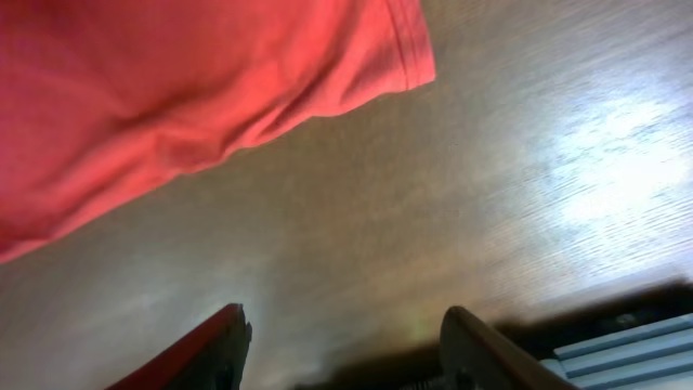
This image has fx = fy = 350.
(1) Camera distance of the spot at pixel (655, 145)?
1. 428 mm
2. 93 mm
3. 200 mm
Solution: 3. 200 mm
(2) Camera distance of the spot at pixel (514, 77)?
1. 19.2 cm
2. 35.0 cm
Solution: 1. 19.2 cm
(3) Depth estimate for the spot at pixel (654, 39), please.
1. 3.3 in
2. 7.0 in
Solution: 2. 7.0 in
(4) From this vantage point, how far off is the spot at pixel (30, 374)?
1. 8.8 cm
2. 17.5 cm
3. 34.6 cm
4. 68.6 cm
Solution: 3. 34.6 cm
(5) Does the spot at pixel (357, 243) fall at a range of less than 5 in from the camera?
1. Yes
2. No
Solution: 2. No
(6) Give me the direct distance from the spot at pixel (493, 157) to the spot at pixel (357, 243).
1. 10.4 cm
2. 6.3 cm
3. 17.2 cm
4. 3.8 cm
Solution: 1. 10.4 cm
